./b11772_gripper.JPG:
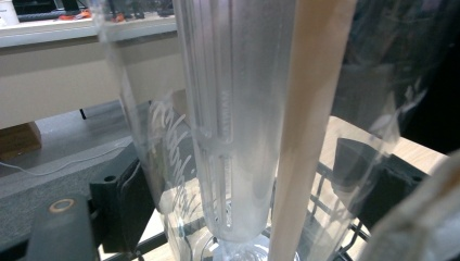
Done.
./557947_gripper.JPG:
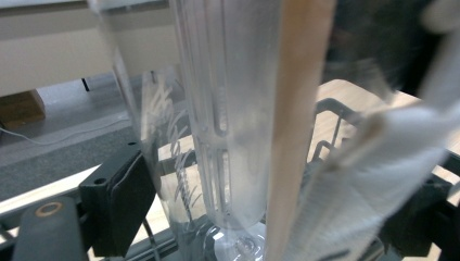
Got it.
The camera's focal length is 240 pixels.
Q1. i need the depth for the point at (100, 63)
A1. About 1.33 meters

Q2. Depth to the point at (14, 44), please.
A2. About 1.10 meters

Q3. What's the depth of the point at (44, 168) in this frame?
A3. About 1.18 meters

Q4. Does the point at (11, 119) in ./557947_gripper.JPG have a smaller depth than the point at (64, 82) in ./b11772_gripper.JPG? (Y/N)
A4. N

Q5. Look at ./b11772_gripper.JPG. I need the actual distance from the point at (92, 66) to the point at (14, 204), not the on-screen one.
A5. About 0.78 meters

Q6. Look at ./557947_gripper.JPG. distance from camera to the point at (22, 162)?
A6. About 1.21 meters

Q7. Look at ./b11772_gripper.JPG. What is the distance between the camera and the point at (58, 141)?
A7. About 1.58 meters

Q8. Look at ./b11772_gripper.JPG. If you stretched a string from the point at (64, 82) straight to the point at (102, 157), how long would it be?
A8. About 0.47 meters

